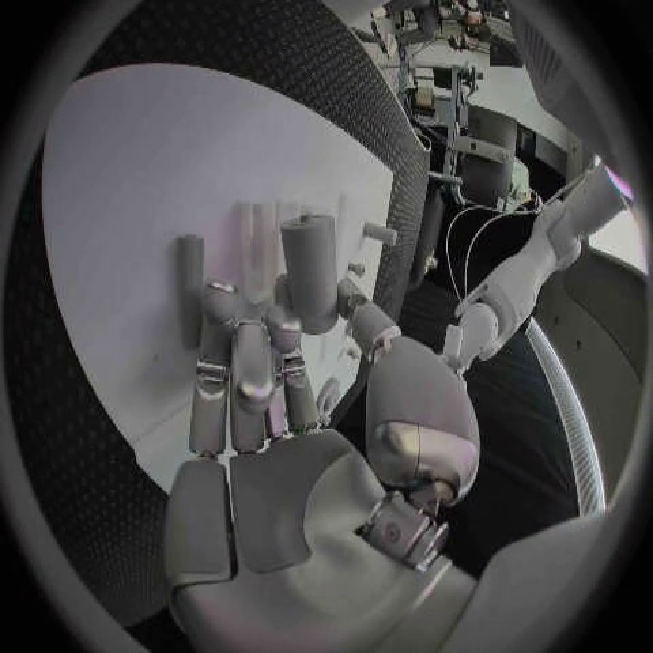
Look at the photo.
1. So which is further, the point at x=323, y=191 or the point at x=184, y=157? Use a full sentence.
From the camera's viewpoint, the farther of the point at x=323, y=191 and the point at x=184, y=157 is the point at x=323, y=191.
2. So which is further, the point at x=335, y=202 or the point at x=355, y=240? Use a full sentence.
From the camera's viewpoint, the farther of the point at x=335, y=202 and the point at x=355, y=240 is the point at x=355, y=240.
3. So which is further, the point at x=253, y=187 or the point at x=317, y=151? Use a full sentence.
From the camera's viewpoint, the farther of the point at x=253, y=187 and the point at x=317, y=151 is the point at x=317, y=151.
4. How far would I have to move to get from the point at x=323, y=191 to the point at x=257, y=275 in a straight line? Use a full sentence.
Going straight from the point at x=323, y=191 to the point at x=257, y=275 covers 8.7 cm.
5. distance camera the point at x=257, y=275
Use a full sentence.
Relative to the camera, the point at x=257, y=275 sits at a depth of 12.7 cm.
